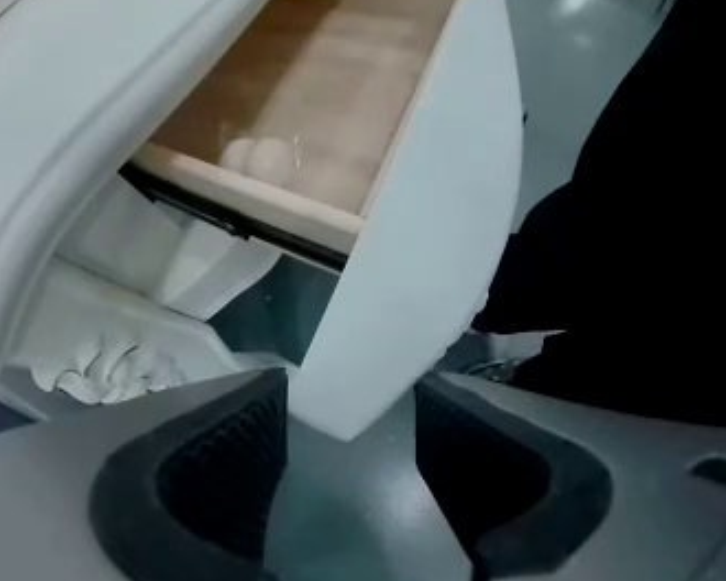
Can you measure the point at (179,100) to the point at (388,507)?
(A) 63.6 centimetres
(B) 92.9 centimetres
(B)

The point at (227,75) or the point at (350,496): which one is nearer the camera?
(A) the point at (350,496)
(B) the point at (227,75)
(B)

For the point at (405,80) and the point at (388,507), which is farther from the camera?
(A) the point at (405,80)
(B) the point at (388,507)
(B)

Give me the depth of the point at (232,218).
(A) 34.8 centimetres
(B) 63.9 centimetres
(C) 117.4 centimetres
(D) 18.9 centimetres
(D)

Tell me which of the point at (179,100) and the point at (106,307) sits nearer to the lens.
(A) the point at (106,307)
(B) the point at (179,100)
(B)

how far apart the point at (232,218) and the point at (106,307)
(A) 2.7 centimetres
(B) 5.1 centimetres
(C) 9.6 centimetres
(D) 1.4 centimetres
(C)

Now find how far the point at (227,75) is from the point at (405,80).
(A) 17.9 centimetres
(B) 9.2 centimetres
(A)

